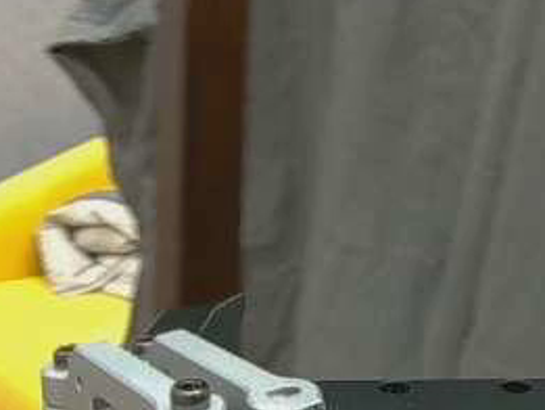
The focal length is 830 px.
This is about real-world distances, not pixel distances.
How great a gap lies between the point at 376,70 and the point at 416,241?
0.253 ft

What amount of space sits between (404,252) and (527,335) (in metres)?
0.085

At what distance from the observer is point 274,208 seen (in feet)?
1.577

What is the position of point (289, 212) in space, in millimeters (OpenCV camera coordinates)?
(11, 4, 477)

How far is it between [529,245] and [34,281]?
164.3 centimetres

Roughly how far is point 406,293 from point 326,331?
0.168 ft

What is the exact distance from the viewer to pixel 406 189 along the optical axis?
13.90 inches

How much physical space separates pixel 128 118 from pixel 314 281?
11.44 inches

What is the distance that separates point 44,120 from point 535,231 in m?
2.083

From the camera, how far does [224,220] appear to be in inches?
17.31

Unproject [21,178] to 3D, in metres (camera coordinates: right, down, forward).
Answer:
(-0.525, -0.061, 1.849)

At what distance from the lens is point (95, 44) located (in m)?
0.628

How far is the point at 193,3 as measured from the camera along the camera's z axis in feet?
1.345

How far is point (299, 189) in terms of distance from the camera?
1.551ft

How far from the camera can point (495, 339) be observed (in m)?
0.284

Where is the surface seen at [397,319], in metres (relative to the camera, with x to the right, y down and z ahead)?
(0.055, 0.049, 0.359)

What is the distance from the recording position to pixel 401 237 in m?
0.357

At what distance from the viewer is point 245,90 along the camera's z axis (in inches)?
16.83
